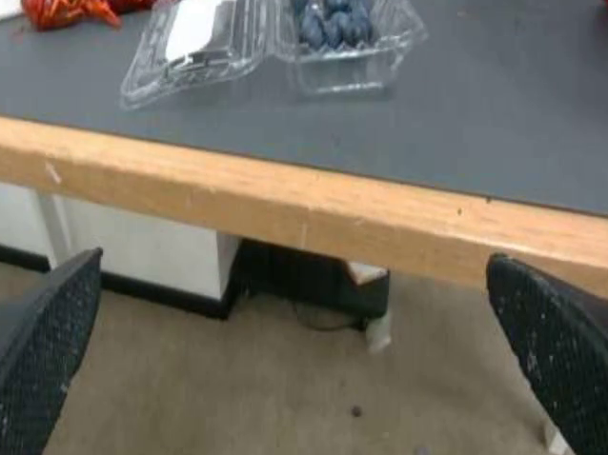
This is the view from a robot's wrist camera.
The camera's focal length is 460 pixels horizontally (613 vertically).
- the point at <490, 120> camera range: 0.315 m
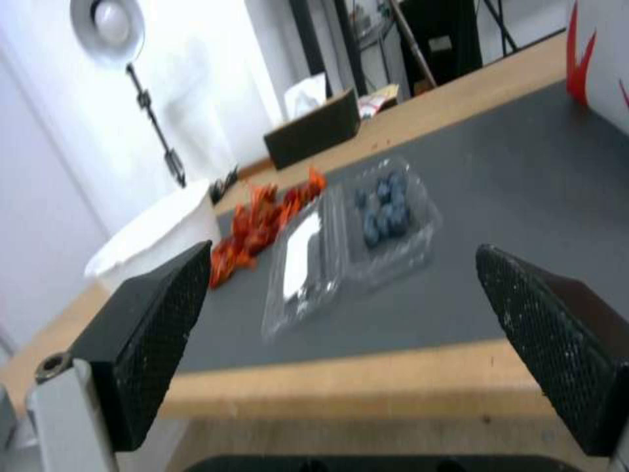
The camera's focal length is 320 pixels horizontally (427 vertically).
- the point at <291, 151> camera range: 0.813 m
